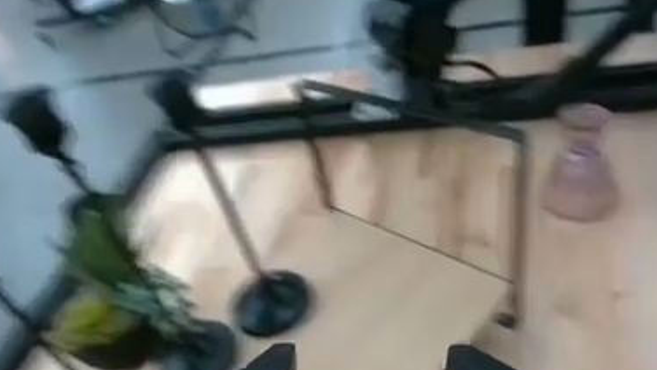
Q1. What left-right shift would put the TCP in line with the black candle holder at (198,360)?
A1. Left by 0.106 m.

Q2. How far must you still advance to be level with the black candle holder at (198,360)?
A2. 0.288 m.

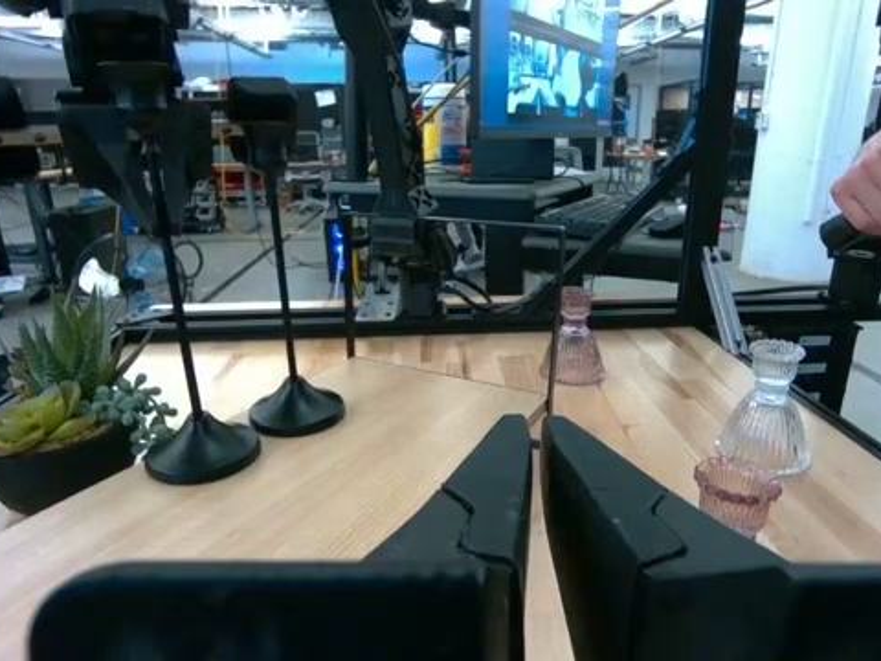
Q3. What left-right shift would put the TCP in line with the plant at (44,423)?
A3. Left by 0.300 m.

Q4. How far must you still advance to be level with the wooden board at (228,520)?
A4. 0.184 m.

